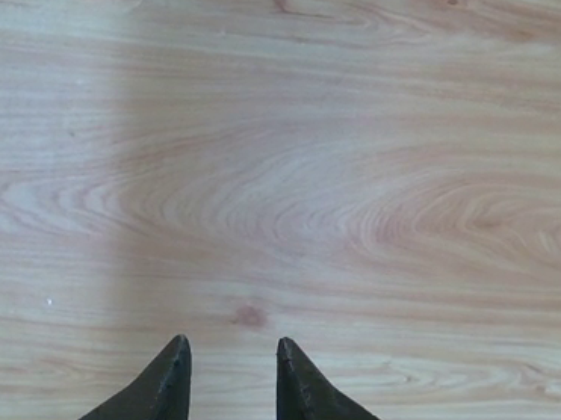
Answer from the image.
how far away is pixel (168, 396) from the camera in this shot
Answer in cm.

9.9 centimeters.

how far away is pixel (359, 256) from the camera in this shot
Answer in cm.

29.1 centimeters.

how far away is pixel (271, 219) from the camera in this shot
Answer in cm.

27.4 centimeters.

how far away is pixel (319, 345) from the camera in this shot
Answer in cm.

30.0 centimeters.

how far away is pixel (254, 56) from the camera in this shot
Answer in cm.

25.1 centimeters.

how far away is pixel (466, 257) from the camera in this shot
Answer in cm.

30.6 centimeters.

